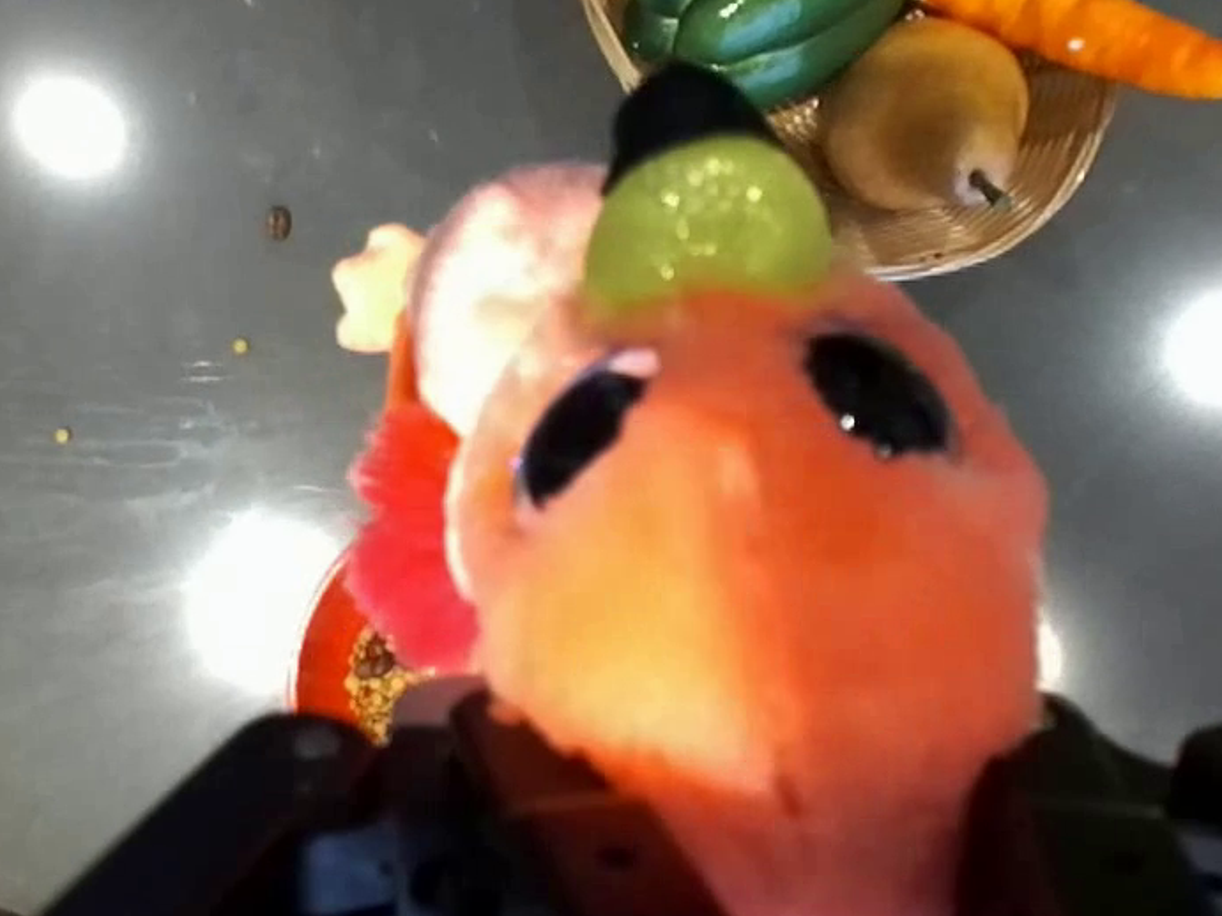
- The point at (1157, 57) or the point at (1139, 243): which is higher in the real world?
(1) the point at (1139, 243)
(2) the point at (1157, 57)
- (2) the point at (1157, 57)
